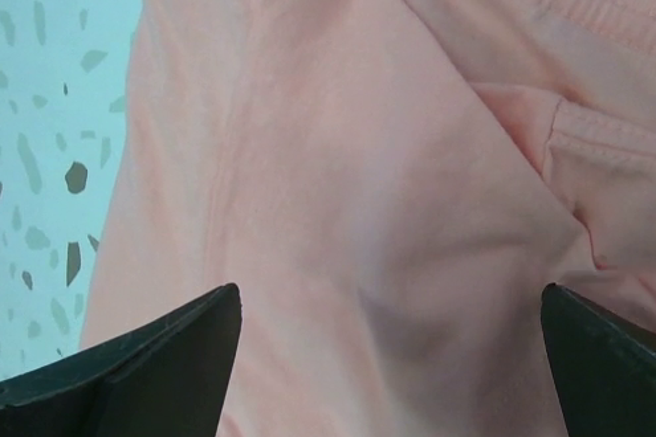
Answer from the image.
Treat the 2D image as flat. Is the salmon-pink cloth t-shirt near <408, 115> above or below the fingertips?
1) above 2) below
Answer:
1
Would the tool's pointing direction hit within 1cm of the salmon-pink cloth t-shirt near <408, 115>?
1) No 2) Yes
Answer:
1
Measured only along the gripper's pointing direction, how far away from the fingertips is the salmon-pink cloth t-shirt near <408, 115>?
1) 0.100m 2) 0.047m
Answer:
2
